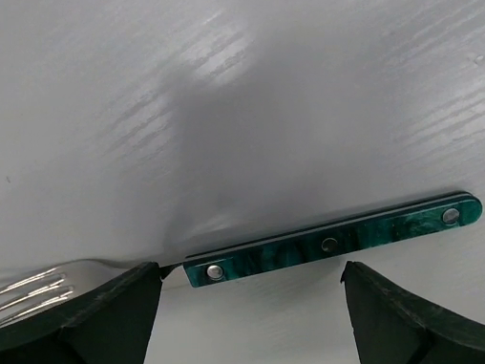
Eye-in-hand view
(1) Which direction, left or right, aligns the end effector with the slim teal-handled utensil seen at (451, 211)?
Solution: Right
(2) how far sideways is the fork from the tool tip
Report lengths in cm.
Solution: Left 8.7 cm
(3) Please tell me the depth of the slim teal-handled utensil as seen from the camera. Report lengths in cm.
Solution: 13.9 cm
